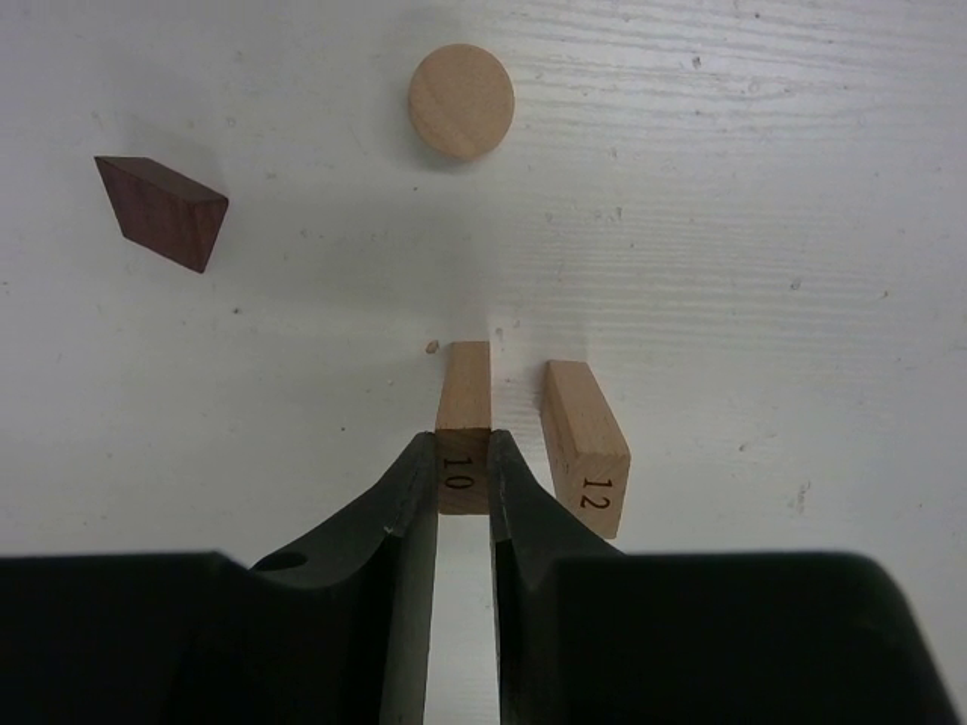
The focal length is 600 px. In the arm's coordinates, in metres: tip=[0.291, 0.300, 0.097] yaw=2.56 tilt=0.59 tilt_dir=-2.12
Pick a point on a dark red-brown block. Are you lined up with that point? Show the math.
Dark red-brown block: at (162, 213)
Going straight down, the gripper lands at: (465, 443)
Gap right in the picture ≈ -0.094 m
Gap up in the picture ≈ 0.056 m
Picture right, in the arm's axes = (cos(yaw), sin(yaw)) = (cos(2.56), sin(2.56)) = (-0.836, 0.549)
Picture up, in the arm's axes = (-sin(yaw), cos(yaw)) = (-0.549, -0.836)
Move = gap right × picture right + gap up × picture up = -0.094 × (-0.836, 0.549) + 0.056 × (-0.549, -0.836) = (0.048, -0.098) m
Target = tip + move = (0.291, 0.300) + (0.048, -0.098) = (0.339, 0.202) m
Distance to move = √(0.048² + (-0.098)²) = 0.109 m
Lined up (within 0.02 m)? 0.109 ≥ 0.02, so no
